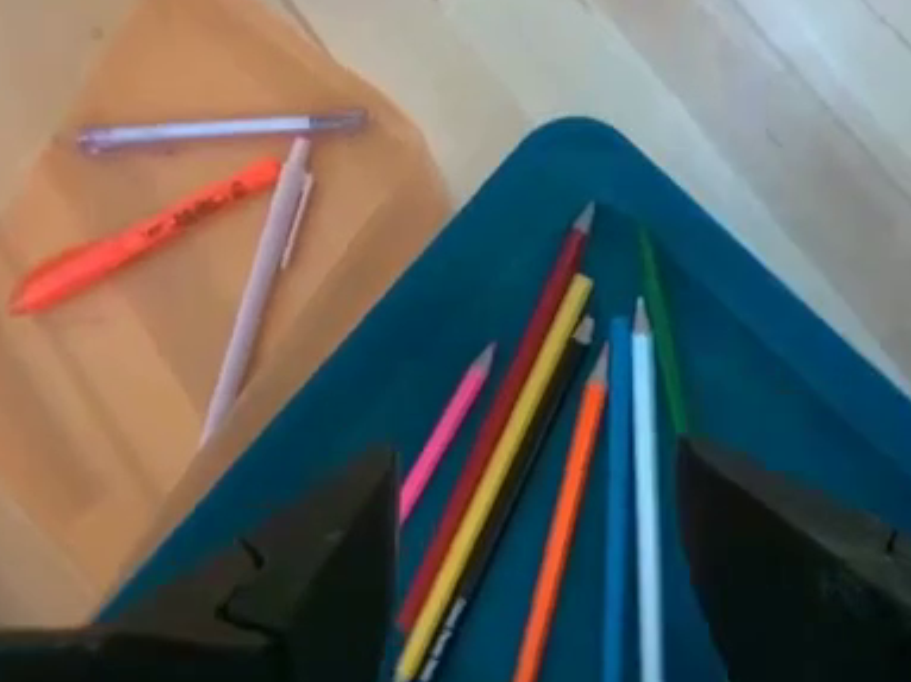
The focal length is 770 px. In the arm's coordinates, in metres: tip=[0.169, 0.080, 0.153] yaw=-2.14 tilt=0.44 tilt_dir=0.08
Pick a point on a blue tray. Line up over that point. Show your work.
Blue tray: at (790, 400)
Going straight down, the gripper lands at: (621, 382)
Error right in the picture ≈ 0.055 m
Error up in the picture ≈ -0.005 m
Picture right, in the arm's axes = (cos(yaw), sin(yaw)) = (cos(-2.14), sin(-2.14)) = (-0.539, -0.842)
Picture up, in the arm's axes = (-sin(yaw), cos(yaw)) = (0.842, -0.539)
Move = error right × picture right + error up × picture up = 0.055 × (-0.539, -0.842) + (-0.005) × (0.842, -0.539) = (-0.034, -0.044) m
New position = tip + move = (0.169, 0.080) + (-0.034, -0.044) = (0.135, 0.036) m
Distance to move = √((-0.034)² + (-0.044)²) = 0.056 m
Lined up already (within 0.02 m)? 0.056 ≥ 0.02, so no
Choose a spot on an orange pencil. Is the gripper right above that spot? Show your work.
Orange pencil: at (581, 455)
Going straight down, the gripper lands at: (621, 382)
Error right in the picture ≈ -0.014 m
Error up in the picture ≈ -0.025 m
Picture right, in the arm's axes = (cos(yaw), sin(yaw)) = (cos(-2.14), sin(-2.14)) = (-0.539, -0.842)
Picture up, in the arm's axes = (-sin(yaw), cos(yaw)) = (0.842, -0.539)
Move = error right × picture right + error up × picture up = -0.014 × (-0.539, -0.842) + (-0.025) × (0.842, -0.539) = (-0.014, 0.025) m
New position = tip + move = (0.169, 0.080) + (-0.014, 0.025) = (0.155, 0.105) m
Distance to move = √((-0.014)² + 0.025²) = 0.029 m
Lined up (within 0.02 m)? 0.029 ≥ 0.02, so no
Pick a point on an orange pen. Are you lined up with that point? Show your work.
Orange pen: at (84, 264)
Going straight down, the gripper lands at: (621, 382)
Error right in the picture ≈ -0.223 m
Error up in the picture ≈ 0.044 m
Picture right, in the arm's axes = (cos(yaw), sin(yaw)) = (cos(-2.14), sin(-2.14)) = (-0.539, -0.842)
Picture up, in the arm's axes = (-sin(yaw), cos(yaw)) = (0.842, -0.539)
Move = error right × picture right + error up × picture up = -0.223 × (-0.539, -0.842) + 0.044 × (0.842, -0.539) = (0.157, 0.164) m
New position = tip + move = (0.169, 0.080) + (0.157, 0.164) = (0.326, 0.244) m
Distance to move = √(0.157² + 0.164²) = 0.227 m
Lined up (within 0.02 m)? 0.227 ≥ 0.02, so no
